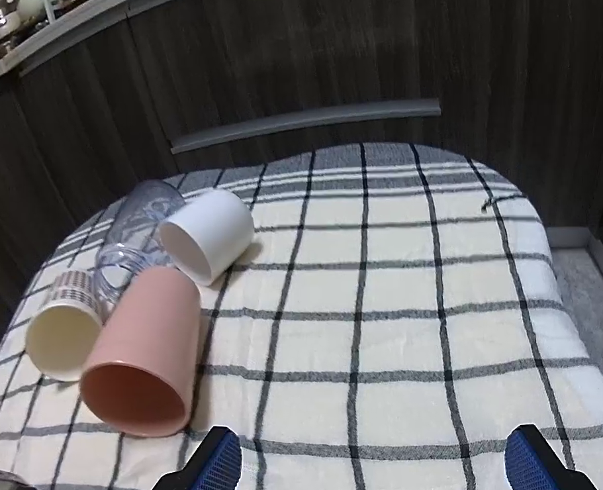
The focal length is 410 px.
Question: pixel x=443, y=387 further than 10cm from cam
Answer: Yep.

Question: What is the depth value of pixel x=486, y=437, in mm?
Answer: 189

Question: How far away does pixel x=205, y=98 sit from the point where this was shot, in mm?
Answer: 818

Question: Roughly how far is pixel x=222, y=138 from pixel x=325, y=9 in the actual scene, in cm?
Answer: 34.9

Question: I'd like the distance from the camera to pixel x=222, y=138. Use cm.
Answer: 86.7

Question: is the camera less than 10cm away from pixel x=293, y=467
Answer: Nope.

